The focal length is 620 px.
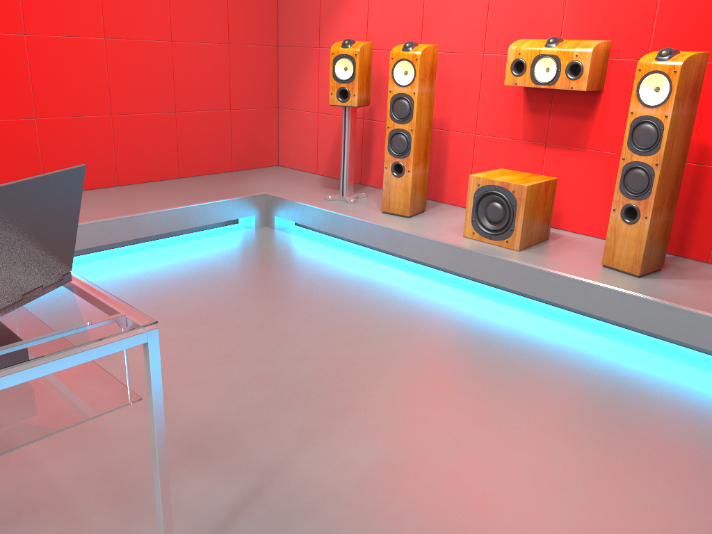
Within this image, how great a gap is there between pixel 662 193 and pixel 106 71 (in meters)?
3.52

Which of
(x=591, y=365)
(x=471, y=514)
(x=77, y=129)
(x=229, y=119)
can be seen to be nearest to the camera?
(x=471, y=514)

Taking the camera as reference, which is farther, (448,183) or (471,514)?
(448,183)

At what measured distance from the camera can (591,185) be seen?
359 cm

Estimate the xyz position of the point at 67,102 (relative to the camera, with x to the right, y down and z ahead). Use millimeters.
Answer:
(-1889, -1078, 4042)

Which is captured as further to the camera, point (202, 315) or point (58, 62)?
point (58, 62)

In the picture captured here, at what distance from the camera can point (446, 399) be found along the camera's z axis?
234 cm

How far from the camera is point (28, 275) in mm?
1284

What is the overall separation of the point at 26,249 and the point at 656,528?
1763 mm

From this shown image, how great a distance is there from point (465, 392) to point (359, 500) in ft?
2.48

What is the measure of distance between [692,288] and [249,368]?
2060 millimetres

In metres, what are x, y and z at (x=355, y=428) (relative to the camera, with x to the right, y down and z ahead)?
(0.00, 0.56, 2.13)

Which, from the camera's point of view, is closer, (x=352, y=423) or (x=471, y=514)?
(x=471, y=514)

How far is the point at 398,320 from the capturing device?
3.01 metres

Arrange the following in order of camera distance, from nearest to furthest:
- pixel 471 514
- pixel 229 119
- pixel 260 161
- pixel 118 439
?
pixel 471 514 → pixel 118 439 → pixel 229 119 → pixel 260 161

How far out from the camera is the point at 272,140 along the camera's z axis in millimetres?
5362

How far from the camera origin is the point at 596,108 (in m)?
3.48

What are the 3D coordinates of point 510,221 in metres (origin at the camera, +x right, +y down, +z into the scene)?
(0.83, -0.24, 3.30)

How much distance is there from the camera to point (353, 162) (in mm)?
4298

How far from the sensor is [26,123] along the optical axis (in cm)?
389

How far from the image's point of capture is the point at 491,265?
3248 millimetres

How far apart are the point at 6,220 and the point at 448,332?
210 cm

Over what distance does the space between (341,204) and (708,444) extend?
2666 mm
